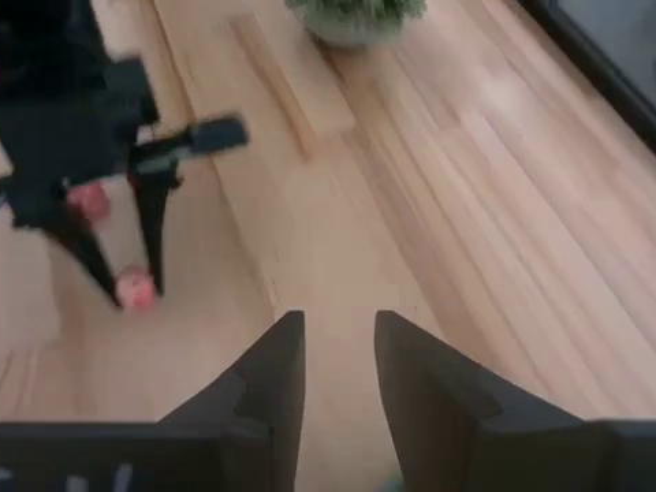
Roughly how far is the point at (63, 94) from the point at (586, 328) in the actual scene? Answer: The point at (63, 94) and the point at (586, 328) are 0.368 m apart.
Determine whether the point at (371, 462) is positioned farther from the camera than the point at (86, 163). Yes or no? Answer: yes
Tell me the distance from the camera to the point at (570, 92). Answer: In this image, the depth of the point at (570, 92) is roughly 0.458 m.
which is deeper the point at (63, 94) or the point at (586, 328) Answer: Of the point at (63, 94) and the point at (586, 328), the one sitting further away is the point at (586, 328).
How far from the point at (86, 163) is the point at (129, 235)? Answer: Going straight from the point at (129, 235) to the point at (86, 163) covers 0.150 m.
